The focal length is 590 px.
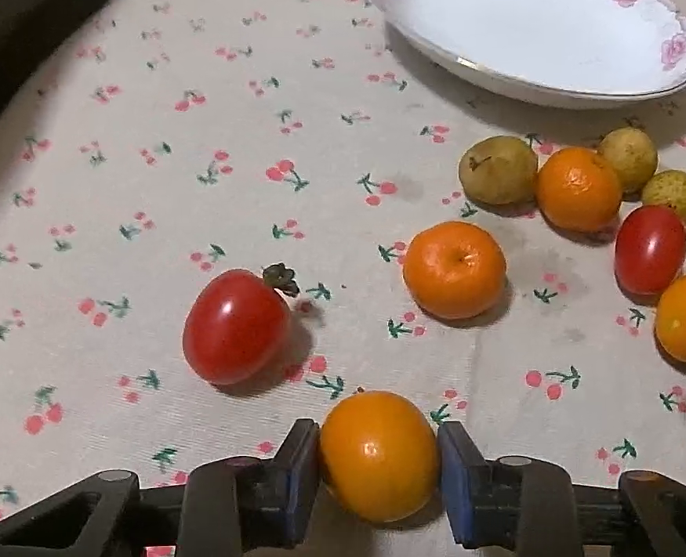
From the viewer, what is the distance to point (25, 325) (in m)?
0.195

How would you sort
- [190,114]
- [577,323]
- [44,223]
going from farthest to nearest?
[190,114] → [44,223] → [577,323]

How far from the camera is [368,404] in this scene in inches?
5.70

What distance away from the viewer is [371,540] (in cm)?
15.9

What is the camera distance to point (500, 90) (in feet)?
0.805

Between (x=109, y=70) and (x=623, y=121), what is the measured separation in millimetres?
267

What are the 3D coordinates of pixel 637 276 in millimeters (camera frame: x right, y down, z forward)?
(108, -1, 196)

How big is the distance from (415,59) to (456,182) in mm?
87

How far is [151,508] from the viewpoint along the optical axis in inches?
3.80

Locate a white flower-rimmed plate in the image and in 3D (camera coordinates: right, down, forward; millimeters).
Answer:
(683, 47), at (182, -129, 261)

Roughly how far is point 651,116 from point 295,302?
0.213 metres

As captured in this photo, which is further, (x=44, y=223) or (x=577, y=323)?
(x=44, y=223)

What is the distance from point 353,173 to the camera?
23.9 cm

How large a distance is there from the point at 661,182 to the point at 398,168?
4.40 inches

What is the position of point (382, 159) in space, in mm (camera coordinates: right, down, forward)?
(17, -50, 243)

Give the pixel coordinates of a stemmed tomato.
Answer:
(236, 326)

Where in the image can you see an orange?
(378, 454)

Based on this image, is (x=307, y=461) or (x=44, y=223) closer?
(x=307, y=461)

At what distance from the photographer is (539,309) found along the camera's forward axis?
0.204 metres

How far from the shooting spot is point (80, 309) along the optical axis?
0.656 ft
